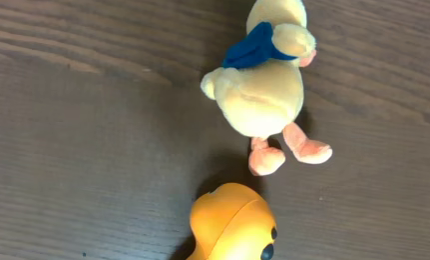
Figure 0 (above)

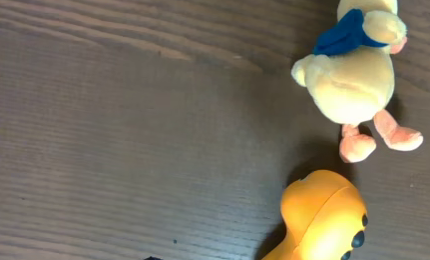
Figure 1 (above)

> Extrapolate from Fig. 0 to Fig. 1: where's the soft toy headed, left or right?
Right
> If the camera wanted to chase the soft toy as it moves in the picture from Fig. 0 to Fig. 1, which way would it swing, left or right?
Right
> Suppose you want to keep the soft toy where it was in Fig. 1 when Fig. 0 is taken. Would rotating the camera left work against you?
No
